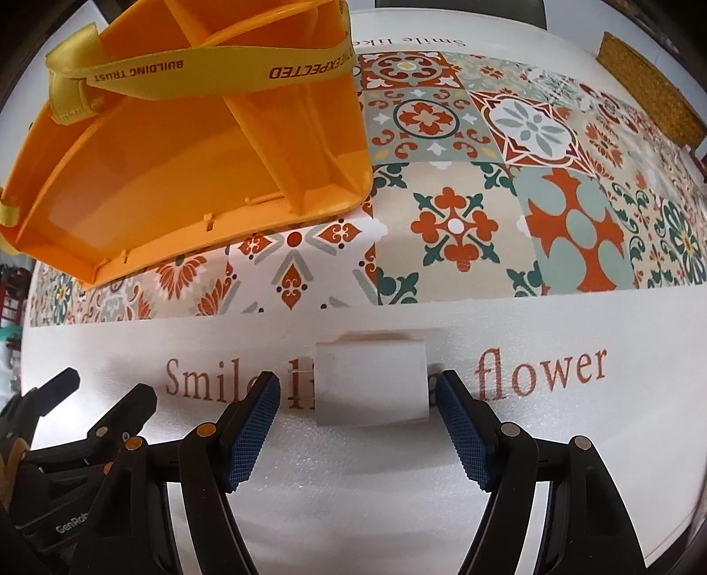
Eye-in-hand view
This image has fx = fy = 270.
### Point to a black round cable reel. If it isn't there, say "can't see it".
can't see it

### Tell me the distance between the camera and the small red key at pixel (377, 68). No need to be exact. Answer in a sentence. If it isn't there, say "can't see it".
can't see it

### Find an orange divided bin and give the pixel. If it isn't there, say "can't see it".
(176, 154)

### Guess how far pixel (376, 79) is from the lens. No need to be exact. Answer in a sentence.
That's 0.19 m.

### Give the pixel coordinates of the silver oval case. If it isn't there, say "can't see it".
can't see it

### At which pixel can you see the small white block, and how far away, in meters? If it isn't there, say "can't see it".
(371, 385), 0.10 m

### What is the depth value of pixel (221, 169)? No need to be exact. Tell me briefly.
Estimated at 0.11 m.

